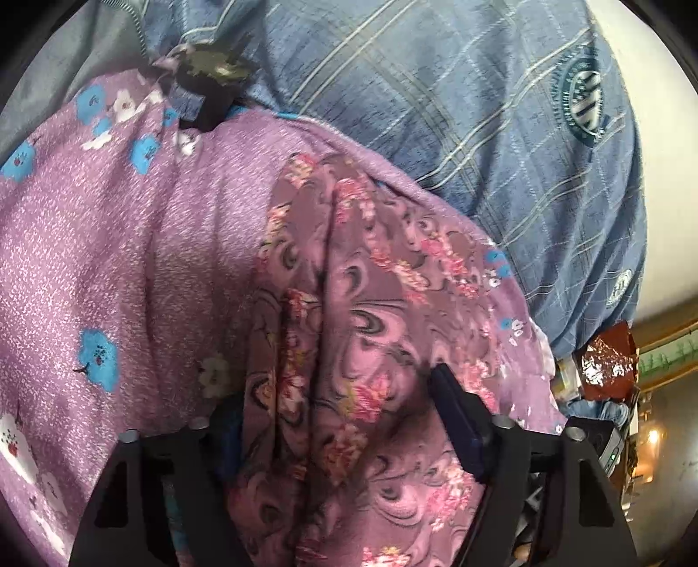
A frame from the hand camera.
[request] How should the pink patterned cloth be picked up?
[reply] Pinch a raised fold and lift gently.
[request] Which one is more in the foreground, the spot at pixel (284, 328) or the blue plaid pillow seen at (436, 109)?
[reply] The spot at pixel (284, 328).
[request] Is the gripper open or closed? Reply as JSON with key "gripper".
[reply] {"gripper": "open"}
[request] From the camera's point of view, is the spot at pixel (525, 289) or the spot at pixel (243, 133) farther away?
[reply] The spot at pixel (525, 289).
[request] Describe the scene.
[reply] A wrist or gripper camera looks at a pile of fabrics, with a pink and mauve patterned cloth in front of a purple cloth with blue and white flowers. Behind them is a blue plaid fabric item with round printed emblems. Two dark gripper fingers reach in from the bottom, and some clutter is visible at the right edge.
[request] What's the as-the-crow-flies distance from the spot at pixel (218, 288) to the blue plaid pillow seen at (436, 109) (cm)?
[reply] Roughly 23.1 cm.
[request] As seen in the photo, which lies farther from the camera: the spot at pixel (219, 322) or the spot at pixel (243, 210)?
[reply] The spot at pixel (243, 210).
